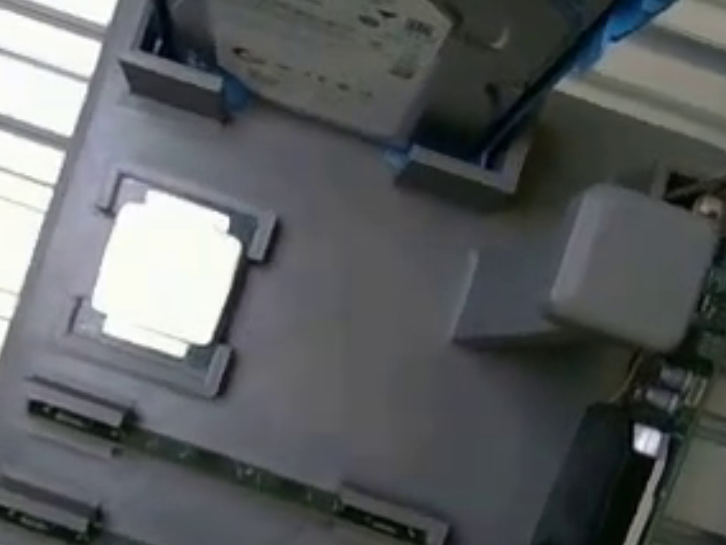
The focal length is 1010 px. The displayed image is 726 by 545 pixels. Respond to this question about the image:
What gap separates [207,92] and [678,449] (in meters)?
0.170

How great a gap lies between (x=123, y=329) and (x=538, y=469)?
0.147 metres

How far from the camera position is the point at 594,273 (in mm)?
211

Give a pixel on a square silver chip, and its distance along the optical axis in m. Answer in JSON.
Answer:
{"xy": [169, 271], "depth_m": 0.324}

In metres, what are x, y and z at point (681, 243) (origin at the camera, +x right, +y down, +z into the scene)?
(0.063, -0.005, 0.213)

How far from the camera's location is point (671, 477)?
27.2 cm

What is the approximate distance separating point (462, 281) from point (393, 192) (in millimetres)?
38

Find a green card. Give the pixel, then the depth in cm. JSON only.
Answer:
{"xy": [612, 518], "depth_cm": 27.3}

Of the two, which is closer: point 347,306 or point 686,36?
point 347,306

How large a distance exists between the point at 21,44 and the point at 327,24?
0.141 m

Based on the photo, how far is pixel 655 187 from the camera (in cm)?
31.9

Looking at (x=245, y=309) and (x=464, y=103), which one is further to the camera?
(x=245, y=309)

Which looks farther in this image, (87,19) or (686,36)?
(686,36)

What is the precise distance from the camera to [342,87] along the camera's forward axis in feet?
0.993

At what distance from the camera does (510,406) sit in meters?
0.345

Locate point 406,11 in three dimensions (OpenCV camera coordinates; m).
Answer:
(0.009, -0.059, 0.241)

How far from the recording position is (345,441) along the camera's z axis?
1.111 feet

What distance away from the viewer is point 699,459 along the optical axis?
0.364 meters

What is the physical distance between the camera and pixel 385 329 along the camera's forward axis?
1.127 feet

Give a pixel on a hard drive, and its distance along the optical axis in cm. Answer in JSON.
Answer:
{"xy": [370, 1], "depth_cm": 24.1}

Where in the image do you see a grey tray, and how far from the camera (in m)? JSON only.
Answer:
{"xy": [380, 396], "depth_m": 0.341}
